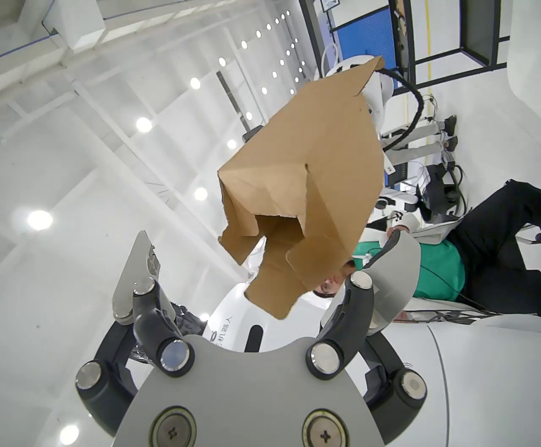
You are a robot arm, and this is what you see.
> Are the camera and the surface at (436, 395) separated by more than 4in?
Yes
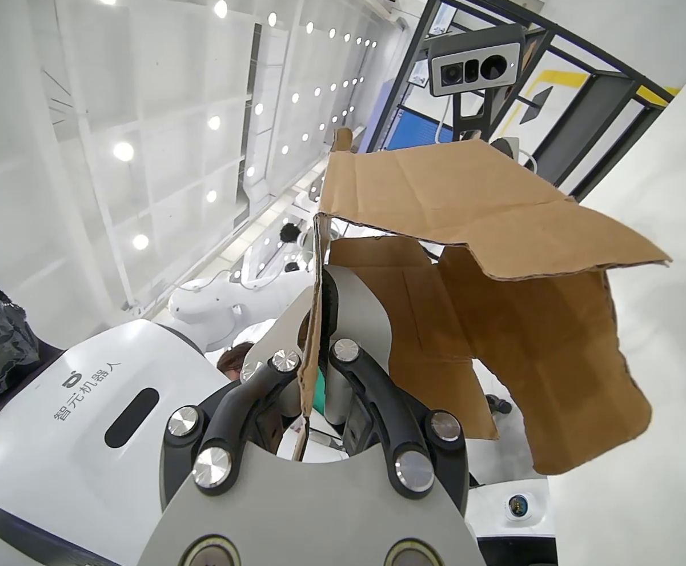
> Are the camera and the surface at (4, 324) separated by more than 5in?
Yes
